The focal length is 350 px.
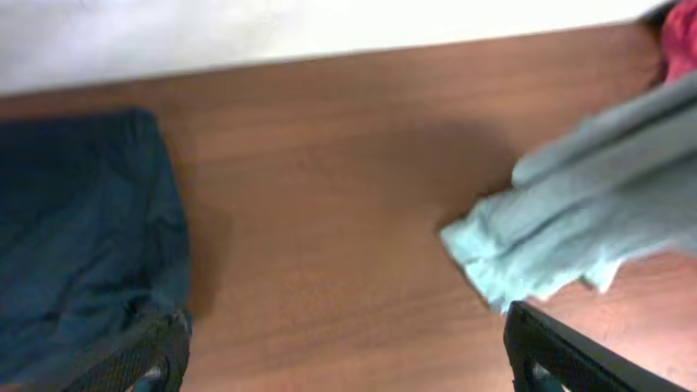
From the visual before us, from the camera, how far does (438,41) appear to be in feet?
1.856

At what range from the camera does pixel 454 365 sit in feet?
1.338

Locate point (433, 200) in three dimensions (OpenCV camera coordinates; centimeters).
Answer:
(11.3, 0.5, 47.5)

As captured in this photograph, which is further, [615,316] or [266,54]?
[266,54]

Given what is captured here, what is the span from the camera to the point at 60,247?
365mm

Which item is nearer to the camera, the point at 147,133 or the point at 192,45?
the point at 147,133

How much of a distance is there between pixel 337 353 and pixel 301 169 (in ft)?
0.769

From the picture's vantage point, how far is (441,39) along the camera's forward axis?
22.18 inches

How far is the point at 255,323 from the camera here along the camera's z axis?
0.410m

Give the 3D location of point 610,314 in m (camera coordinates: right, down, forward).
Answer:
(0.327, 0.147, 0.439)

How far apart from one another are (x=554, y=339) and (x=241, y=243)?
1.342 ft

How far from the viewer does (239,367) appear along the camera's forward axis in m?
0.394

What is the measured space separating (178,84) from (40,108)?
7.25 inches

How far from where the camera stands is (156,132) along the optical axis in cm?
43.6

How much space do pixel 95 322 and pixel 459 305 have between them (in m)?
0.391

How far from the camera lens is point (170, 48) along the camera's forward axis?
1.555ft
